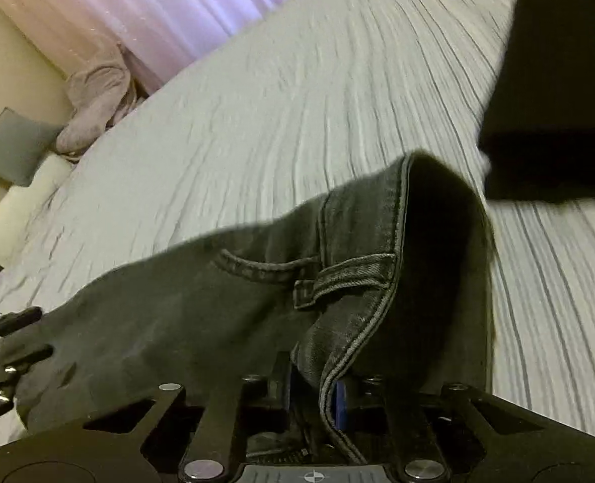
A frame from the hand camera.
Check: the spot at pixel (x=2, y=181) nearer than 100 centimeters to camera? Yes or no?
No
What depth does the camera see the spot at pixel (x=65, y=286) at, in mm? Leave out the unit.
572
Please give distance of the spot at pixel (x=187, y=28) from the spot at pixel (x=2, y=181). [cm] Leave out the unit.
123.2
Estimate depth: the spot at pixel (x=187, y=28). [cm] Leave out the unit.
171.6
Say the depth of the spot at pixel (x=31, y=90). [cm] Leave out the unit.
169.4
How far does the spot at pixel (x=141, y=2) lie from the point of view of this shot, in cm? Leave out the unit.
158.5
